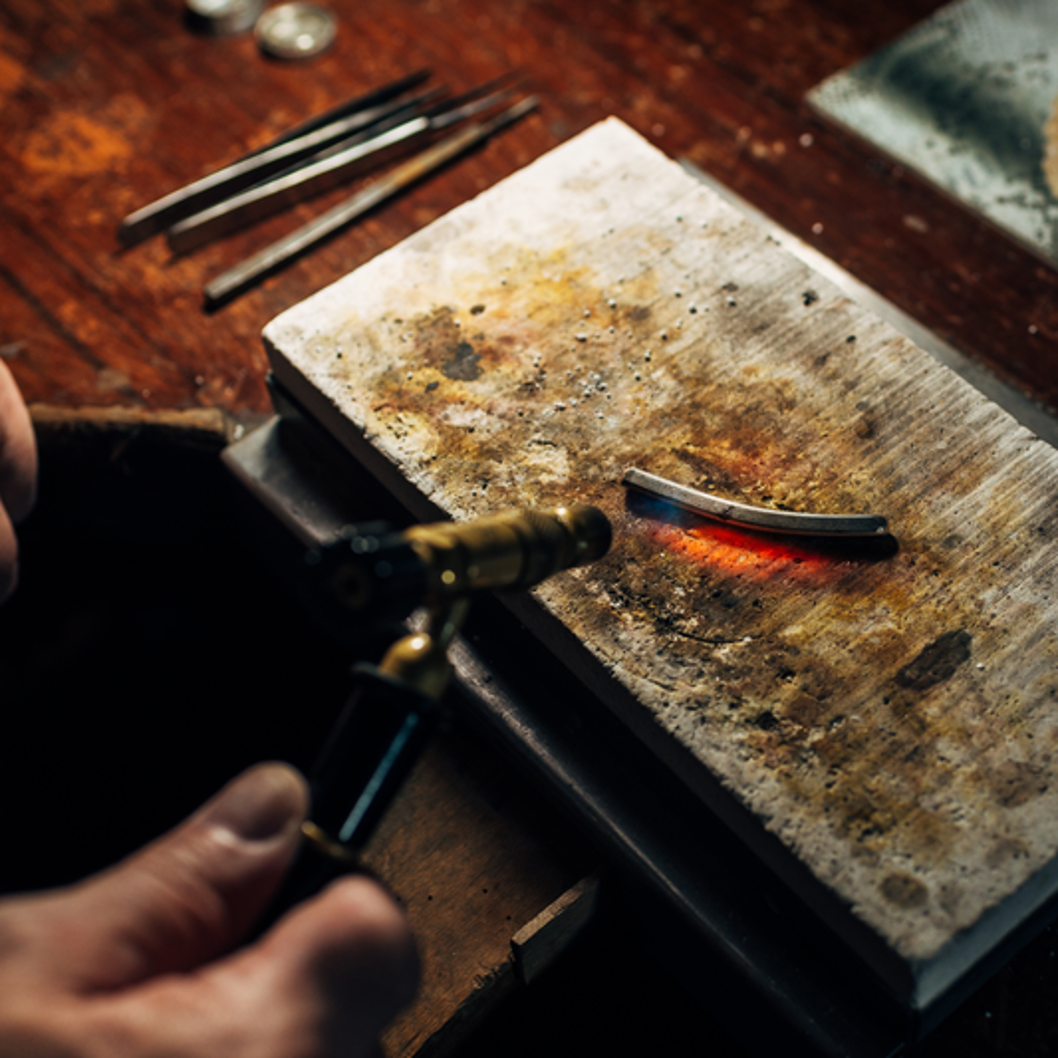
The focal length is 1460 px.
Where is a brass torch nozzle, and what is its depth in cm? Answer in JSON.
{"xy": [509, 548], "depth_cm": 28.3}
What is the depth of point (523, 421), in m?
0.378
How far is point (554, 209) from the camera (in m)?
0.420
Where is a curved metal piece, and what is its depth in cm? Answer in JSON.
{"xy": [755, 513], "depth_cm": 35.6}
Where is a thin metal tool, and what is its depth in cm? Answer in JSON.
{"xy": [316, 175], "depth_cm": 49.2}
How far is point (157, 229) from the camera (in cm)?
49.1
